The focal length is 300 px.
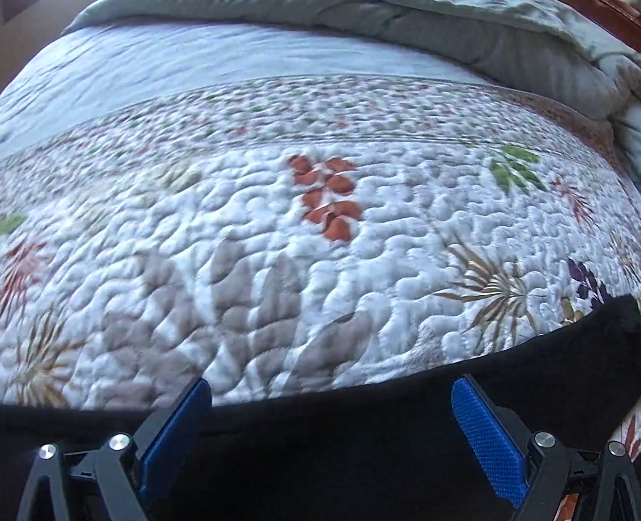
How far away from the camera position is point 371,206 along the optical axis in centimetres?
21.5

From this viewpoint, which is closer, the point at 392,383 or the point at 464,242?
the point at 392,383

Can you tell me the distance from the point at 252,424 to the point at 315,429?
0.100 ft

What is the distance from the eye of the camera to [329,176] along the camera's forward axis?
230 millimetres

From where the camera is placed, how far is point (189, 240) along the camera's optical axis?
0.183 meters

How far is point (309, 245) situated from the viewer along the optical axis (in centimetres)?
18.9

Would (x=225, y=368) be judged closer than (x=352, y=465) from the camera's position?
No

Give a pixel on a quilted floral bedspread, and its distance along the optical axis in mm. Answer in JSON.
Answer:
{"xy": [283, 252], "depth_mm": 185}

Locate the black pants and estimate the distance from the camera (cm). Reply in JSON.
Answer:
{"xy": [332, 471], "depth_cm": 11.6}

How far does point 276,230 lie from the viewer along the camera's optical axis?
0.194 meters

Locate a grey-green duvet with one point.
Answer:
(429, 14)

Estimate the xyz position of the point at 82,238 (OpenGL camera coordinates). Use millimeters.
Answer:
(-185, 23, -178)

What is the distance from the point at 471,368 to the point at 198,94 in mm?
391

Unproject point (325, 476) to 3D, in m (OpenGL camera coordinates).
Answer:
(0.001, -0.101, -0.114)

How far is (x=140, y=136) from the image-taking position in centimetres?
25.5

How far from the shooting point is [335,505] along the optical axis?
0.105 meters

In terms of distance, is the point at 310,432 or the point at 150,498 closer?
the point at 150,498

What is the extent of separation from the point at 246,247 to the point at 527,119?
459 mm

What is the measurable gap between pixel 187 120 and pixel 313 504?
33.9 cm

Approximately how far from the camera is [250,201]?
0.207 meters
